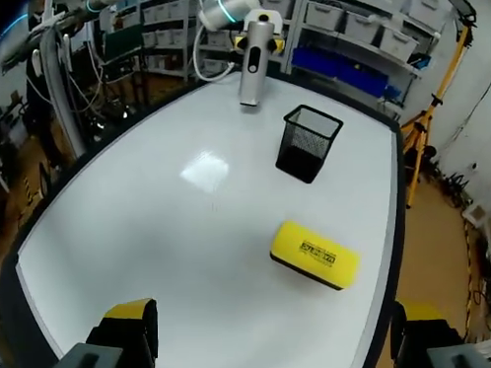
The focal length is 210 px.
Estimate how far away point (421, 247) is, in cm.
129.9
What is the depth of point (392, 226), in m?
0.326
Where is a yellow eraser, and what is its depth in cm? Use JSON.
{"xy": [301, 249], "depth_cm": 24.7}
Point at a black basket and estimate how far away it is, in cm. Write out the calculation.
Position in the image: (303, 147)
Opposite edges: (283, 131), (327, 153)
Size in pixels = sqrt((327 - 283)**2 + (153 - 131)**2) = 49 px
Actual size ~ 7.2 cm
Distance = focal length * actual size / size in pixels = 210 * 7.2 / 49 = 30.9 cm
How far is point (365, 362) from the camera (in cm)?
19.6
